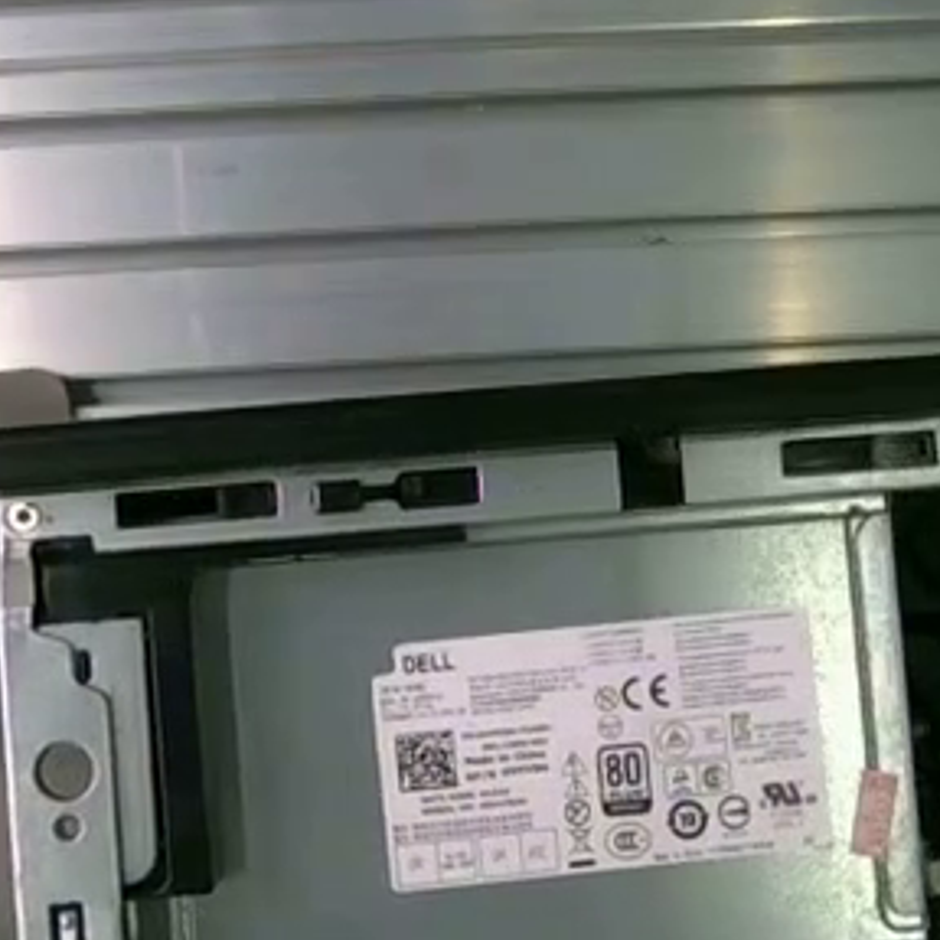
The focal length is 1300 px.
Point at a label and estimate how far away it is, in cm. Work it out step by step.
Location: (644, 742)
Edges: (383, 770), (818, 726)
Apparent size = √((818 − 383)² + (770 − 726)²) = 437 px
Actual size ≈ 7.6 cm
Distance = focal length × actual size ÷ apparent size = 1300 × 7.6 ÷ 437 = 22.6 cm
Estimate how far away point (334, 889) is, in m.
0.222
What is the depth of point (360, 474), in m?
0.214
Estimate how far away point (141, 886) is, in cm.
20.9
